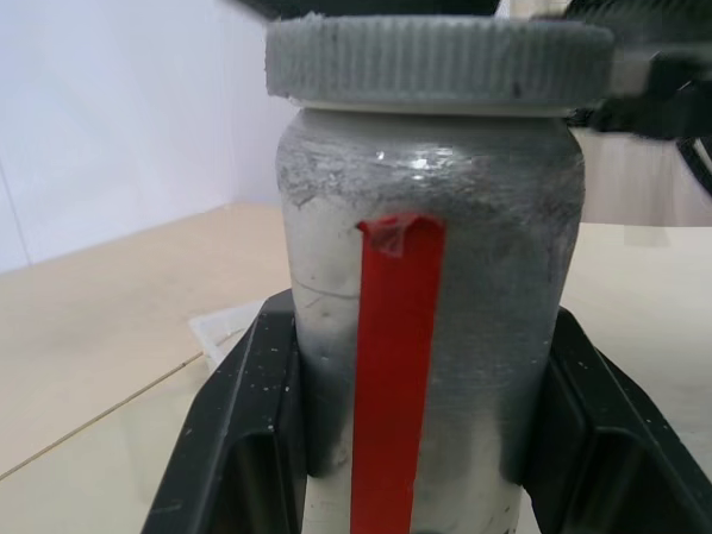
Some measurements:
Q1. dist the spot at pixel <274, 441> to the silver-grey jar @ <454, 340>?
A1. About 1.0in, straight-line.

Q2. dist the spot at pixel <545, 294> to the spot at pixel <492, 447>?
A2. About 1.0in, straight-line.

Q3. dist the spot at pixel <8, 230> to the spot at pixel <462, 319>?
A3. About 24.9in, straight-line.

